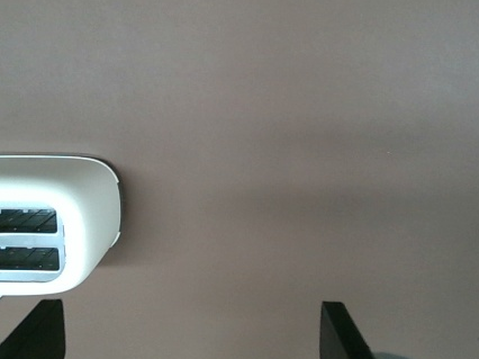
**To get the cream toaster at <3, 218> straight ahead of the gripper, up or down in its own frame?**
down

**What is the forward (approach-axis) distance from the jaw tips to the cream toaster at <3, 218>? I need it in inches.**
~13.5 in

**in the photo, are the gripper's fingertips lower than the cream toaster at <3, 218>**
yes

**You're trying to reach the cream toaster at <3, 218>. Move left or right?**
left

